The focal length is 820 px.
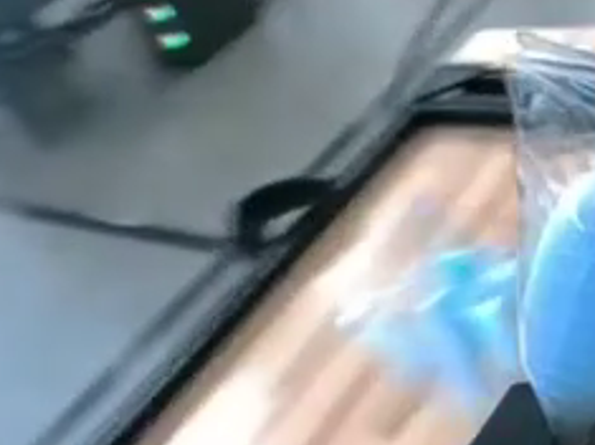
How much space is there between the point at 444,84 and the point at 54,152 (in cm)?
319.4

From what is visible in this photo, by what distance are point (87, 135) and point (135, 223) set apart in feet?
3.18

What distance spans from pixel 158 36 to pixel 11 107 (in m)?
0.90

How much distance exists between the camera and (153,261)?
281.4 centimetres

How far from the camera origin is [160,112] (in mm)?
3767

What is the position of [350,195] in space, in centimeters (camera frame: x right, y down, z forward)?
(4.9, -2.3, 73.4)

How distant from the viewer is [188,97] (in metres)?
3.79

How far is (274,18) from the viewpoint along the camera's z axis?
4.20 m

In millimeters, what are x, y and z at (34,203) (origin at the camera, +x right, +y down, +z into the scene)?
(-986, -62, 3489)

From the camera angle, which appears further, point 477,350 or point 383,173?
point 383,173

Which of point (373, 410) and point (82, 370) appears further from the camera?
point (82, 370)

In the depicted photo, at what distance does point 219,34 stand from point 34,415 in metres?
2.14

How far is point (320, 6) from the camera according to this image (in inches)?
161.48

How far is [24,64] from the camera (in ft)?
13.95

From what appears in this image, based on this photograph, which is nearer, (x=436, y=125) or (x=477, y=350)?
(x=477, y=350)

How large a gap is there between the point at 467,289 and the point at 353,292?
0.311 ft

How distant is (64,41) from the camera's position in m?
4.28

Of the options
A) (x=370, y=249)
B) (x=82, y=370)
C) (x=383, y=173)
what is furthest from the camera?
(x=82, y=370)

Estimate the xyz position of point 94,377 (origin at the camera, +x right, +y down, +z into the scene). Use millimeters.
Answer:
(-548, 440, 2436)

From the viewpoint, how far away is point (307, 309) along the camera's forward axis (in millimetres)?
642

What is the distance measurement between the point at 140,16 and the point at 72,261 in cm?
136.6

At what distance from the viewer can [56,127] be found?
4.03 m

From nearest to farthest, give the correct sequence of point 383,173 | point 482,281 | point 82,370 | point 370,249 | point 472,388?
point 472,388, point 482,281, point 370,249, point 383,173, point 82,370
